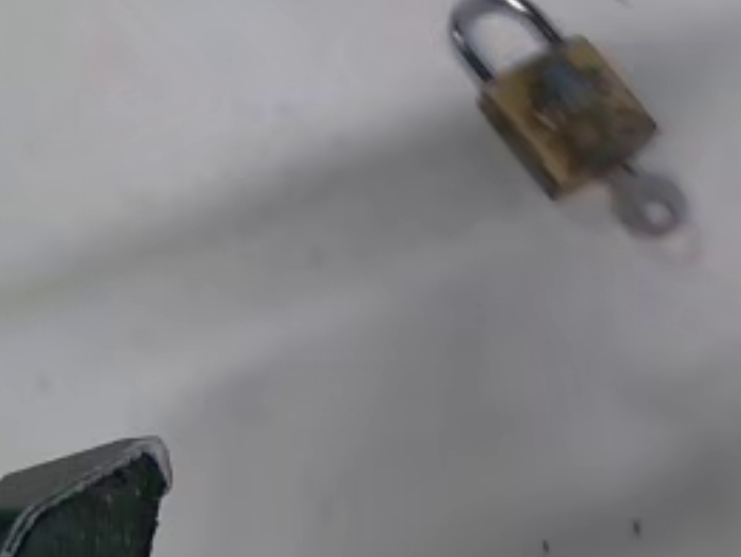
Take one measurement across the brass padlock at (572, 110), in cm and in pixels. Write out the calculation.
Physical span ≈ 2.2 cm
Opposite edges: (516, 153), (618, 76)
Span in pixels = √((618 − 516)² + (153 − 76)²) = 128 px
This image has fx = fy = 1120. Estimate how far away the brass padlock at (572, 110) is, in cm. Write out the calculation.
Distance = focal length × physical span ÷ span in pixels = 1120 × 2.2 ÷ 128 = 19.2 cm
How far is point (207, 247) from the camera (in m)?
0.185
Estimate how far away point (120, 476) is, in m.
0.092
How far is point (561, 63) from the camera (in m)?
0.193
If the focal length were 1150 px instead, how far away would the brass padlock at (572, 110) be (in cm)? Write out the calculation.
Distance = focal length × physical span ÷ span in pixels = 1150 × 2.2 ÷ 128 = 19.8 cm
